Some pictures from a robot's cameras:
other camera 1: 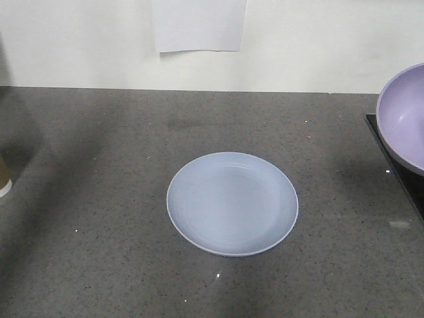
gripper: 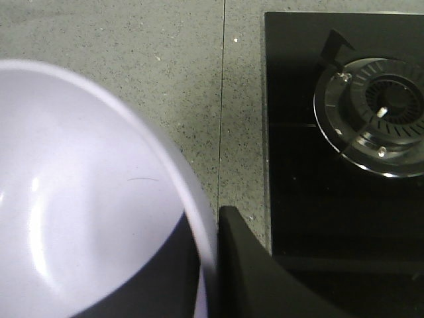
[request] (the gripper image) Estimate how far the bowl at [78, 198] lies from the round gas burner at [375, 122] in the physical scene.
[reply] 34.6 cm
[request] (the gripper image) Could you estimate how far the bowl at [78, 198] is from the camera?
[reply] 14.6 cm
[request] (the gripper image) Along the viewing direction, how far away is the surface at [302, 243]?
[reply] 35.9 cm
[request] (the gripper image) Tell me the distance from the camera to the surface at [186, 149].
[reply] 41.0 cm
